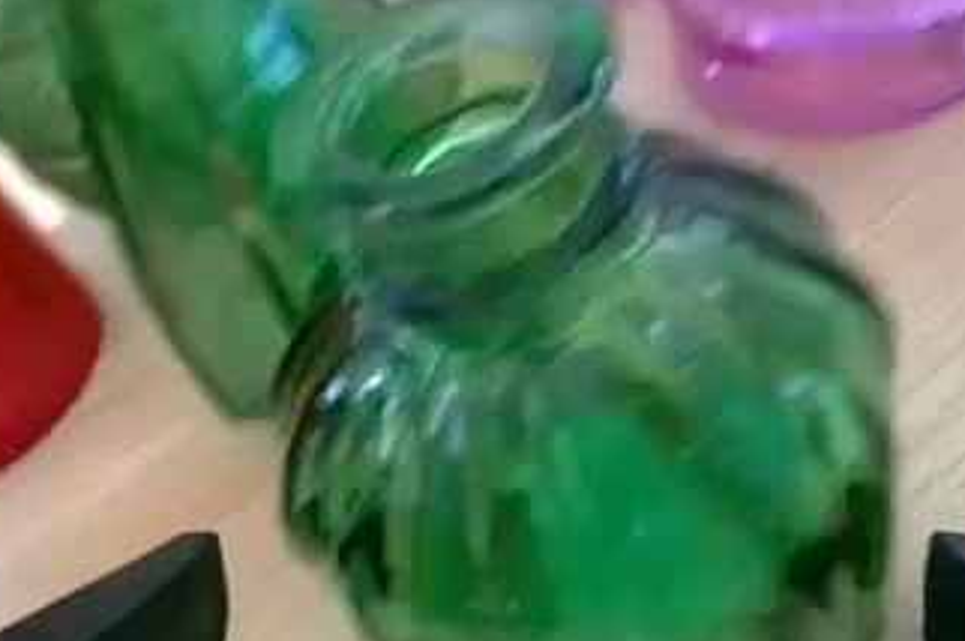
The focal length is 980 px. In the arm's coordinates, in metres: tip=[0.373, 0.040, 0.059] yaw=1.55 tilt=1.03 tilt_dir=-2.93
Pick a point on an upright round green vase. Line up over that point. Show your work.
Upright round green vase: at (570, 459)
Where the gripper would land: (571, 591)
Offset right in the image ≈ 0.007 m
Offset up in the image ≈ -0.001 m
Image right, in the arm's axes = (cos(yaw), sin(yaw)) = (cos(1.55), sin(1.55)) = (0.021, 1.000)
Image up, in the arm's axes = (-sin(yaw), cos(yaw)) = (-1.000, 0.021)
Move = offset right * image right + offset up * image up = 0.007 * (0.021, 1.000) + (-0.001) * (-1.000, 0.021) = (0.001, 0.007) m
Goal = tip + move = (0.373, 0.040) + (0.001, 0.007) = (0.374, 0.047) m
Length of the move = sqrt(0.001^2 + 0.007^2) = 0.007 m
Lined up before moving (within 0.02 m)? 0.007 < 0.02, so yes
